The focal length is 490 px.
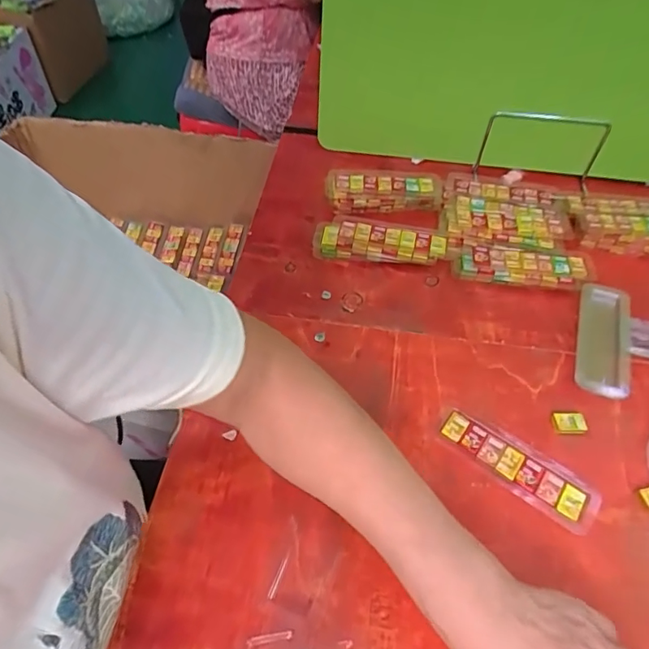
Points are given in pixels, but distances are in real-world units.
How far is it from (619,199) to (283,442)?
55.5 centimetres

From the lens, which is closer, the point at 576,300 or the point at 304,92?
the point at 576,300

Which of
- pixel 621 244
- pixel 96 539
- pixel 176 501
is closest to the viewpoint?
pixel 96 539

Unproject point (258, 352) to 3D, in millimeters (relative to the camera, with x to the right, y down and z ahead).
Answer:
(-44, 19, 323)

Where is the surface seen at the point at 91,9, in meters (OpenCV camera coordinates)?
(-1.040, -1.405, 2.157)

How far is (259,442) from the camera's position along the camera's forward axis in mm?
319

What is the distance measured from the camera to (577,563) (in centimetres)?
36.7

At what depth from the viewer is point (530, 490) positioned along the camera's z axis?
394 millimetres

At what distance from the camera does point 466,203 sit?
607mm

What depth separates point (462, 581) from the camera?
0.941ft

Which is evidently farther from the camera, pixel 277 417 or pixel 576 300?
pixel 576 300

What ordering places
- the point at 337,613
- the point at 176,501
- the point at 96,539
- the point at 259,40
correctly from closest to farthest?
the point at 96,539, the point at 337,613, the point at 176,501, the point at 259,40

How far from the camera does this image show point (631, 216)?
59.0cm

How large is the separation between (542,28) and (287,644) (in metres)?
0.503

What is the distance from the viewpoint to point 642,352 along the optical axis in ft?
1.623

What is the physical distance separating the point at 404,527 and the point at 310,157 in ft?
1.688

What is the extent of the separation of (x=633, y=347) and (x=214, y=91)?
1.133 meters

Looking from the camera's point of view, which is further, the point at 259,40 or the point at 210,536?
the point at 259,40

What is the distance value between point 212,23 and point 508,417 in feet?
3.809

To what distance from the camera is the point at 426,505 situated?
309 millimetres

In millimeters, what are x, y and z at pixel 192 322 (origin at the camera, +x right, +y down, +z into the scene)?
(-77, -1, 285)

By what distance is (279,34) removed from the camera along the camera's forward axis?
1.181 m

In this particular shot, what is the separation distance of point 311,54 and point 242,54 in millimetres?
173
